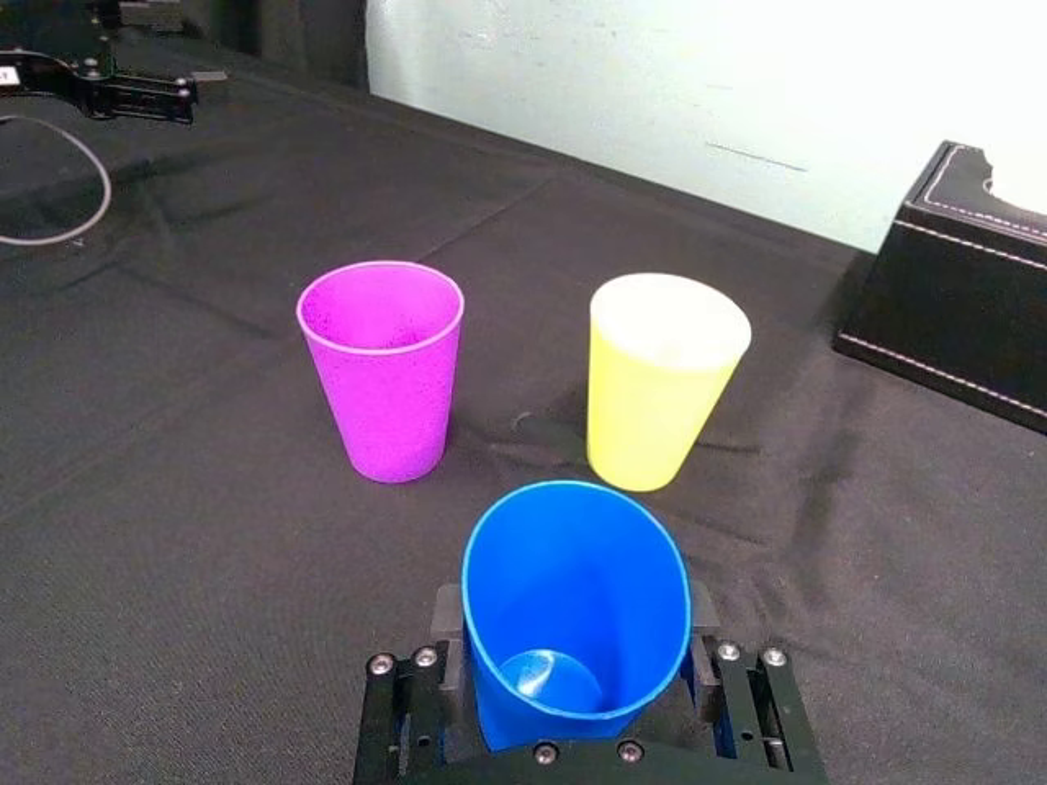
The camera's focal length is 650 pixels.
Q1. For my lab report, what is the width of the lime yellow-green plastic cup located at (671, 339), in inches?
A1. I'd put it at 2.1 inches.

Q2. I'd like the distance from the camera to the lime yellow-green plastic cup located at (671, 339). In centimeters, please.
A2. 28.8 centimeters, roughly.

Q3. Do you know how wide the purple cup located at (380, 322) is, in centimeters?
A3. About 5.5 centimeters, judging by the image.

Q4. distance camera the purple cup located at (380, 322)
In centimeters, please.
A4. Depth: 28.5 centimeters.

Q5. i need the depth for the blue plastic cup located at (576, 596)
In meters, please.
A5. 0.195 meters, roughly.

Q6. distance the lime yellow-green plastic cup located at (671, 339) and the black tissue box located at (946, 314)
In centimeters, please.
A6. Close to 16.8 centimeters.

